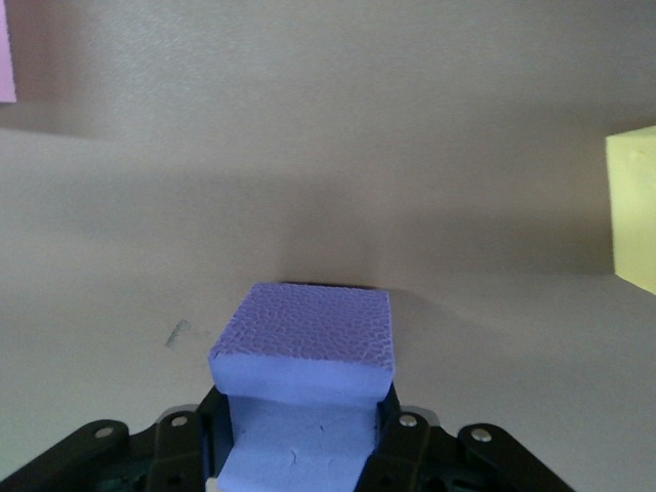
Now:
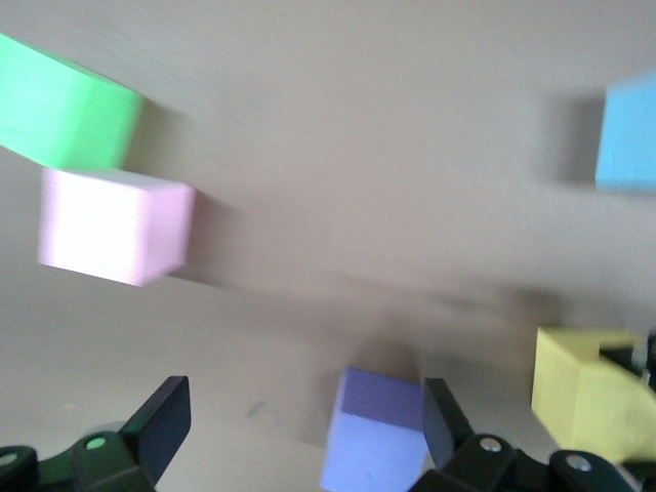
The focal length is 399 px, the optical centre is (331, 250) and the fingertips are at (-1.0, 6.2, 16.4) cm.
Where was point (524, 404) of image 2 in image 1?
[600, 278]
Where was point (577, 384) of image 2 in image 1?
out of view
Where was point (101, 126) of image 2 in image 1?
out of view
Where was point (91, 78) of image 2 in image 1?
out of view
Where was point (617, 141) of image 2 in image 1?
out of view
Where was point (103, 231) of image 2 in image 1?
out of view
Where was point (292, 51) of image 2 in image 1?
out of view
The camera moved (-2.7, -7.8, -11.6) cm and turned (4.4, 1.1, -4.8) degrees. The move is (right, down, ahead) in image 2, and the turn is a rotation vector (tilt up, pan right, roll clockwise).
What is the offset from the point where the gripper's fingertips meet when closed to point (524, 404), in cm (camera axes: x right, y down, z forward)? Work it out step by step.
Same point in image 1: (600, 278)
Lens distortion: small
With the camera's turn undone = (600, 278) rotated by (-4.4, -1.1, 4.8) degrees = (587, 331)
Parallax in y = 331 − 404 = -73 px
Pixels from centre = 331 − 250 = 81 px
Depth = (focal length × move down − pixels from centre × move ahead) ÷ parallax = (399 × (-7.8) − 81 × (-11.6)) ÷ (-73) = (-3112.2 − (-939.6)) ÷ (-73) = -2172.6 ÷ (-73) = 29.8 cm
Right of the camera ≈ 14.5 cm
Down from the camera ≈ 11.6 cm
Offset = (right, down, depth) − fingertips = (14.5, 11.6, 29.8) − (-1.0, 6.2, 16.4) = (15.5, 5.4, 13.4) cm
Between the fingers? no
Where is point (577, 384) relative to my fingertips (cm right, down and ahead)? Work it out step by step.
Same point in image 1: out of view, so can't triangulate
Estimated depth ≈ 22.4 cm
Right of the camera ≈ 14.0 cm
Down from the camera ≈ 7.7 cm
Offset = (right, down, depth) − fingertips = (14.0, 7.7, 22.4) − (-1.0, 6.2, 16.4) = (15.0, 1.5, 6.0) cm
Between the fingers? no
